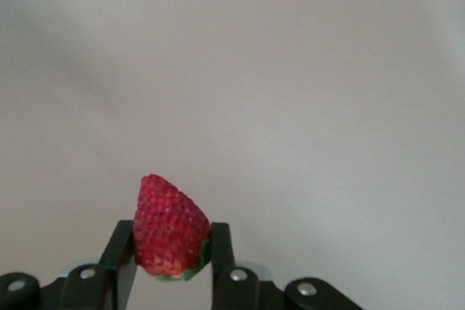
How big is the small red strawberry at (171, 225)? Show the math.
Actual size: about 3.6 cm
Endpoints: (171, 184), (171, 280)
Apparent size = 280 - 184 = 96 px
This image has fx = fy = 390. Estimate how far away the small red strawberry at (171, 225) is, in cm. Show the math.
Distance = focal length * actual size / apparent size = 390 * 3.6 / 96 = 14.6 cm
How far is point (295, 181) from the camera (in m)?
0.353
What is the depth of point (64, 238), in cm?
34.3
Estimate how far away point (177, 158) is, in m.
0.342
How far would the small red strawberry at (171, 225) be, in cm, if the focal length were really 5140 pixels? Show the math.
Distance = focal length * actual size / apparent size = 5140 * 3.6 / 96 = 192.8 cm
